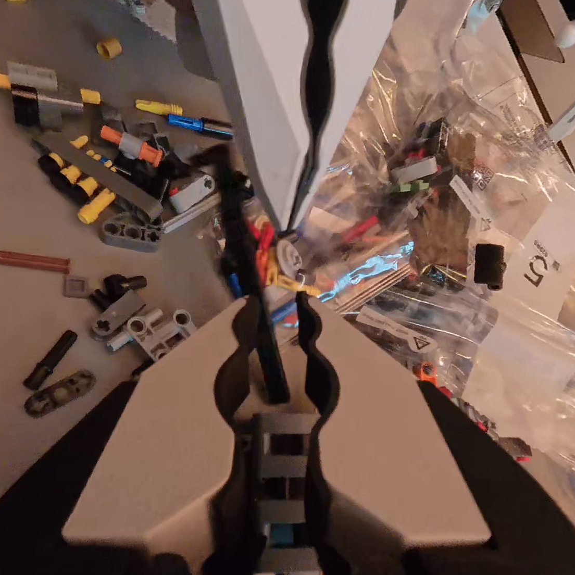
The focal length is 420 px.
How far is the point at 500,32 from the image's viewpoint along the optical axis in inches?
16.96

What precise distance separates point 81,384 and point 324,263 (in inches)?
4.58

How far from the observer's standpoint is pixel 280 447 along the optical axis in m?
0.151

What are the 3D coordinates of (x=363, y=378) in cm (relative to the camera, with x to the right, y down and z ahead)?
(1.7, 2.1, 9.3)

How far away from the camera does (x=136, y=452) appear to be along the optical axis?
7.3cm

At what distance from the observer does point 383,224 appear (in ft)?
0.738

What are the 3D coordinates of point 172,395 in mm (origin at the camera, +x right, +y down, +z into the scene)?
(-25, 24, 87)

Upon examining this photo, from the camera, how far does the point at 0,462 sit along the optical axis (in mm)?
127

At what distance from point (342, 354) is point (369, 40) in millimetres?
89

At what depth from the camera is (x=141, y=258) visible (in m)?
0.177

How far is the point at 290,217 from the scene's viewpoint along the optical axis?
0.139 m

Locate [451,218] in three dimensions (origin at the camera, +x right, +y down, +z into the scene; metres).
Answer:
(0.087, -0.035, 0.233)

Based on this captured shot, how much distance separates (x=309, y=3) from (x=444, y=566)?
5.59 inches

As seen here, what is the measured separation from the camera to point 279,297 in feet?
0.623

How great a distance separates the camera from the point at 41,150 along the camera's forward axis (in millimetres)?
175
